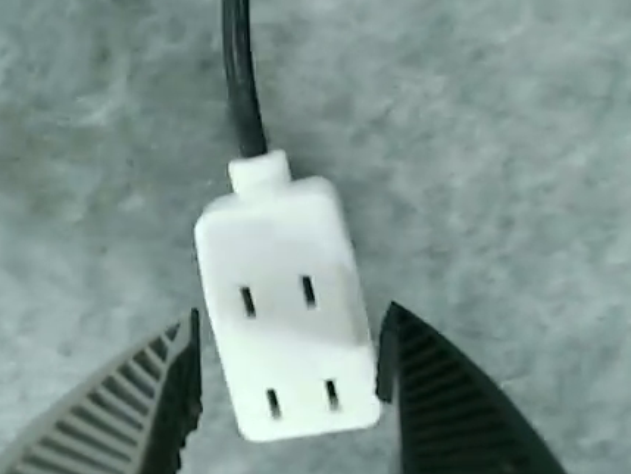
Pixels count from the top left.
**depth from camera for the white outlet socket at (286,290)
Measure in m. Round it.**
about 0.12 metres

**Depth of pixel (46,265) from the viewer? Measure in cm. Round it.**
about 14 centimetres

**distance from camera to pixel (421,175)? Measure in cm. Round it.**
about 13 centimetres

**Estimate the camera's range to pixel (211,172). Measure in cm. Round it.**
about 13 centimetres

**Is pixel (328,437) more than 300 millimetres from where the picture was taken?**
no

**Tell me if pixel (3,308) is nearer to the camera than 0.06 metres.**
no

